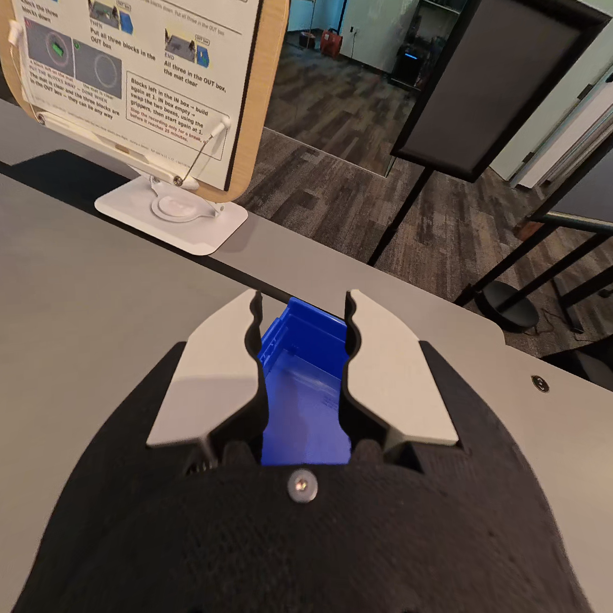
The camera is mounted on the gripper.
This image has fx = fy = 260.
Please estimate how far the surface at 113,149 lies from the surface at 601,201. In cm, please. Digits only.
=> 82.1
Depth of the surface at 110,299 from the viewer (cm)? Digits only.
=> 35.4
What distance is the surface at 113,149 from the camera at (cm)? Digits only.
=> 31.4
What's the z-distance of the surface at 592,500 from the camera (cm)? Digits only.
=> 38.2
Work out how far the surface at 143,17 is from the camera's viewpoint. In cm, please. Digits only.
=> 26.2
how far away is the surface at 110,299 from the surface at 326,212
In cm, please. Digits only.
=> 174.1
